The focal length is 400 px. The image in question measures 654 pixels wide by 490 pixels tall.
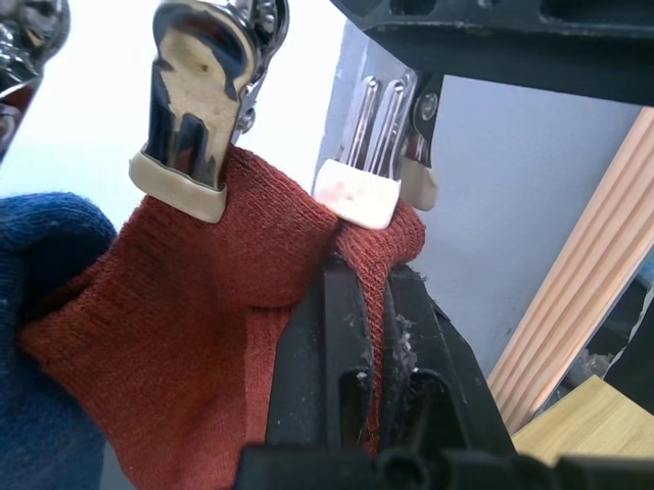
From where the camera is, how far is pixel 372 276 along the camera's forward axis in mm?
78

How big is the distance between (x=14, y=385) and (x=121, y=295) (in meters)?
0.032

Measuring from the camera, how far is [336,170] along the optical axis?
0.083 m

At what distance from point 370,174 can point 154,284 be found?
54 mm

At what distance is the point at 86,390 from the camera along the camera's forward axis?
3.65 inches

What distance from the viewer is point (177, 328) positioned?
9.6cm

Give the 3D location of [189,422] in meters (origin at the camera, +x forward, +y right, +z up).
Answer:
(0.107, -0.037, -0.047)

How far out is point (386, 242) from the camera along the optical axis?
0.082 meters

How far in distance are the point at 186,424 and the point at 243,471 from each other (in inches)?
2.62

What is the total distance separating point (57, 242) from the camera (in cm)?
8.7

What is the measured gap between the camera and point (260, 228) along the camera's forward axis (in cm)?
8.1

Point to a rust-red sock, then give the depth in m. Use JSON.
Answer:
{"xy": [195, 338], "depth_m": 0.100}

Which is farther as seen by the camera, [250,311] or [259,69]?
[250,311]

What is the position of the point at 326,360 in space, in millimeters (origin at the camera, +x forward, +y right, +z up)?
(63, 0, -18)

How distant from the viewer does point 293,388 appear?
0.062 m

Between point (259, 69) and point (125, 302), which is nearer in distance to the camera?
point (259, 69)

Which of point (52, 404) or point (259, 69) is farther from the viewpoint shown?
point (52, 404)
